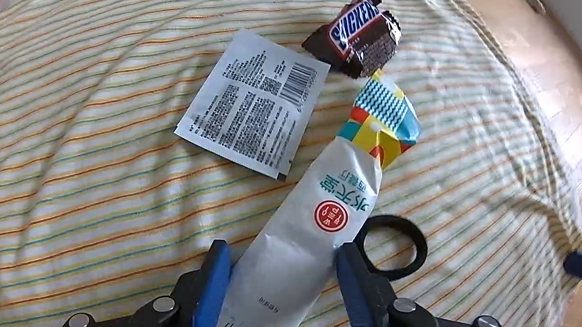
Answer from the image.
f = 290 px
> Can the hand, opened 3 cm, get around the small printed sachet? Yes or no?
no
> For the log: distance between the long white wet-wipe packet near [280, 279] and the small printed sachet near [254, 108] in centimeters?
approx 8.5 cm
